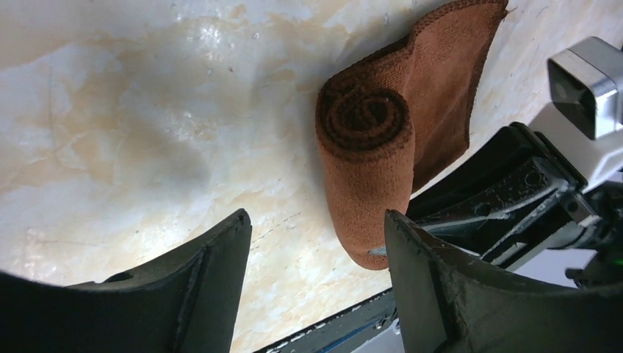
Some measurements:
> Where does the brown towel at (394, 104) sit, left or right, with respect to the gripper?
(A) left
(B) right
B
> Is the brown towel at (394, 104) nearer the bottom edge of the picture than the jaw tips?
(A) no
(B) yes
A
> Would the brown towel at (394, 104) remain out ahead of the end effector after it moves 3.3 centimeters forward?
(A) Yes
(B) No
A
